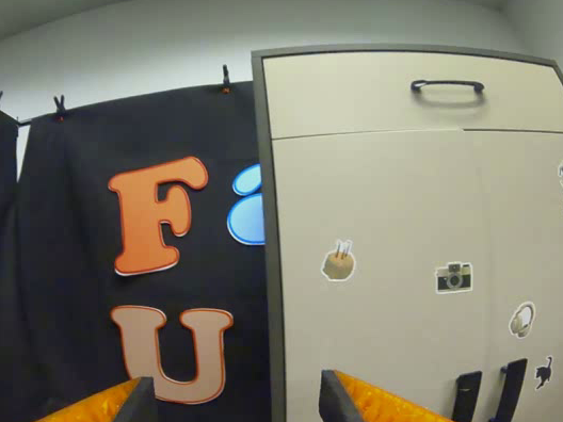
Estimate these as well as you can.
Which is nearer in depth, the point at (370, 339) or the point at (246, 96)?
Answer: The point at (370, 339).
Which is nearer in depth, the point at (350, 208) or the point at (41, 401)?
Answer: The point at (350, 208).
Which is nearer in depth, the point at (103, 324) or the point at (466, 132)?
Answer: The point at (466, 132).
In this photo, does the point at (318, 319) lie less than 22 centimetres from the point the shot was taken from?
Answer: No.
